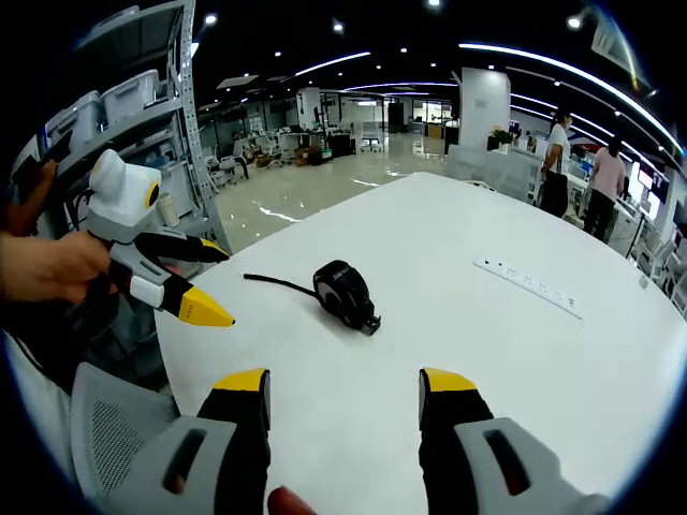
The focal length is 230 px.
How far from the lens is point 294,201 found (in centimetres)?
289.6

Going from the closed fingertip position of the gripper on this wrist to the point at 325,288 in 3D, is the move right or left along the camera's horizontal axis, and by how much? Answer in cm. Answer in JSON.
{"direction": "left", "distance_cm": 3.5}

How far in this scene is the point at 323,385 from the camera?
0.842 feet

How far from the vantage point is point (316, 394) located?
247 mm

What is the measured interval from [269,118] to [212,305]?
6617 mm

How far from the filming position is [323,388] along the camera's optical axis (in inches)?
9.95

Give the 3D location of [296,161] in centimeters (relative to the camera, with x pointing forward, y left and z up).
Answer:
(449.4, 111.2, 225.3)

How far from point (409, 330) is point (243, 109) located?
22.017 feet

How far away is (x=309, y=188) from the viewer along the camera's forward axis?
324.5cm

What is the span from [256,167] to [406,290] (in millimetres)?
5440

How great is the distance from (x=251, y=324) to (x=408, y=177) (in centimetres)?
85.8

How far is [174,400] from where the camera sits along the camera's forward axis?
0.218 metres

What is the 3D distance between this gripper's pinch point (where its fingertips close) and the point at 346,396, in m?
0.153

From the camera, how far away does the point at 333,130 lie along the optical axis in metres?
4.653

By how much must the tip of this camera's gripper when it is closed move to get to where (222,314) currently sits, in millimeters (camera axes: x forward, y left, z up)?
(44, 110, 20)

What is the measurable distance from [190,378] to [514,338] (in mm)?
505

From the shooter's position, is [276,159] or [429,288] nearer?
[429,288]

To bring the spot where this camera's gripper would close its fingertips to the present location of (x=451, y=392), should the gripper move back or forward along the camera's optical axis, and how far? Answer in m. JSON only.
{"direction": "back", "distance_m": 0.048}

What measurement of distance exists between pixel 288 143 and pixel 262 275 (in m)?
5.171

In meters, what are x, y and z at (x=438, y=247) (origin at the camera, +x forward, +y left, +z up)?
(0.481, -0.203, 0.040)

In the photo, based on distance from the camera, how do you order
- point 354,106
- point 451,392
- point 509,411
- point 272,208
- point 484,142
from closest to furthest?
point 451,392, point 509,411, point 272,208, point 484,142, point 354,106

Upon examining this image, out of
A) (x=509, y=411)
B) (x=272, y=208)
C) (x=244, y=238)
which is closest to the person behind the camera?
(x=509, y=411)

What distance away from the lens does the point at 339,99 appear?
15.932 feet

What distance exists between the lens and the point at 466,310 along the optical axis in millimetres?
333

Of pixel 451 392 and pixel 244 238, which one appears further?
pixel 244 238

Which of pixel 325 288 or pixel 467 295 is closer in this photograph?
pixel 325 288

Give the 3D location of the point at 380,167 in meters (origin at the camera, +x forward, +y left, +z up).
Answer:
(3.943, -0.606, 1.814)
